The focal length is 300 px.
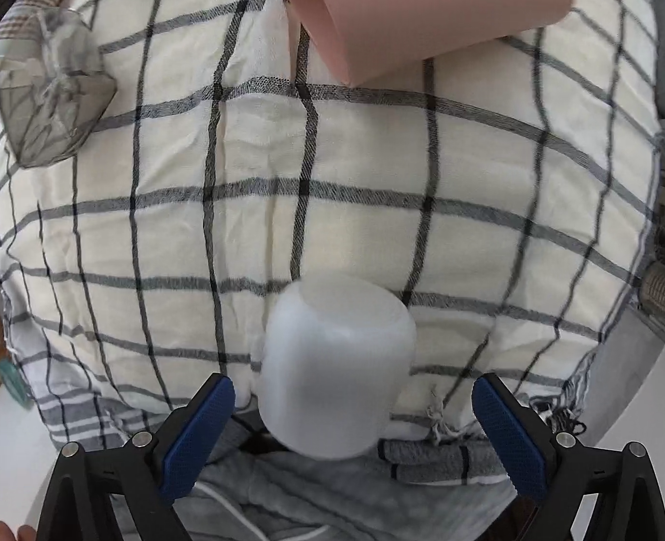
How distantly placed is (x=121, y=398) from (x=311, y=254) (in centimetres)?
23.4

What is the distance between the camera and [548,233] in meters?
0.132

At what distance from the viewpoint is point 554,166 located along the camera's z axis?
11.7 centimetres

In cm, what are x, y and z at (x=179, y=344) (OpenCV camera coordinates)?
(-10.2, 4.7, 17.5)

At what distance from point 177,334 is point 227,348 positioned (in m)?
0.037

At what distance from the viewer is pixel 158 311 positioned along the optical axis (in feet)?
0.545

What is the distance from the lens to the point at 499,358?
165mm

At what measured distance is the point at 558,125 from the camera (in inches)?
4.26

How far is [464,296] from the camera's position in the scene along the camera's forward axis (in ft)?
0.492

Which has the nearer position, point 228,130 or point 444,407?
point 228,130

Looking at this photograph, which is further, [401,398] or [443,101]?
[401,398]

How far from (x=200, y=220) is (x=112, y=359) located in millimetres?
155

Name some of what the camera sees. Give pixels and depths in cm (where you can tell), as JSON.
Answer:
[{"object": "pink cup", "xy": [421, 14]}, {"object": "white frosted cup", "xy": [336, 364]}, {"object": "checked tablecloth", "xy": [372, 154], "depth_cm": 12.7}]

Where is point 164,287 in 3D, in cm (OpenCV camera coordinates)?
(-10.1, 0.8, 15.9)

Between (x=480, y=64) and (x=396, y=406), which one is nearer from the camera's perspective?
(x=480, y=64)

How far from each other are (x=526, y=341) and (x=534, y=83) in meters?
0.155

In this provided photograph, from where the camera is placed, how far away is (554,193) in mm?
123

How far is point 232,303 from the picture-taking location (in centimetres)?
16.0
